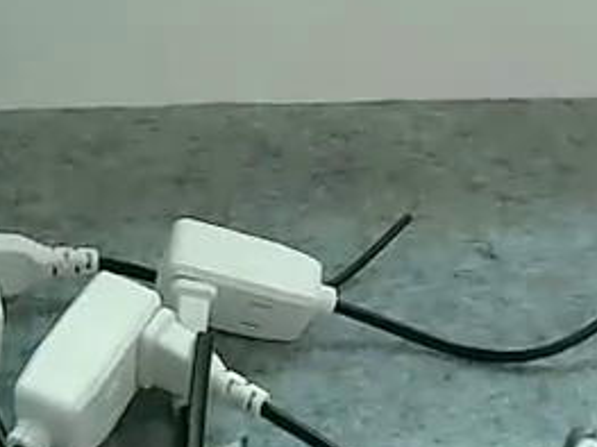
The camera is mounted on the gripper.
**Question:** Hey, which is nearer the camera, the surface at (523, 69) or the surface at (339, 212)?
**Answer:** the surface at (339, 212)

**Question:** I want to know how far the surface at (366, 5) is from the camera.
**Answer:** 17.9 inches

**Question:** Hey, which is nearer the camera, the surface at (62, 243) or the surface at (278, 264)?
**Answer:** the surface at (278, 264)

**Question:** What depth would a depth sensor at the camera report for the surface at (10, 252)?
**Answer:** 12.4 inches

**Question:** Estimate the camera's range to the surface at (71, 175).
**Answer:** 15.7 inches

